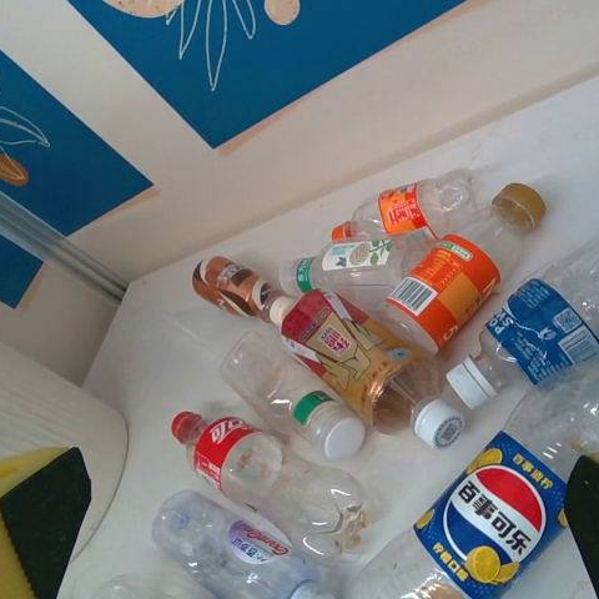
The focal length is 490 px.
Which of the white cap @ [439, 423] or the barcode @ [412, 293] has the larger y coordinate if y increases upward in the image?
The barcode.
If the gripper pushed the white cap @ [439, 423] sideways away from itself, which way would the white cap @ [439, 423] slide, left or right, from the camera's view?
Right.
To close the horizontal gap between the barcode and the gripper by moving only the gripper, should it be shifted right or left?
Right.
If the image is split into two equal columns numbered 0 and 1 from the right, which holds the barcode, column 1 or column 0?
Column 0.
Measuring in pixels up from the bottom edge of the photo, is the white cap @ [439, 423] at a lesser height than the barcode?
Yes.
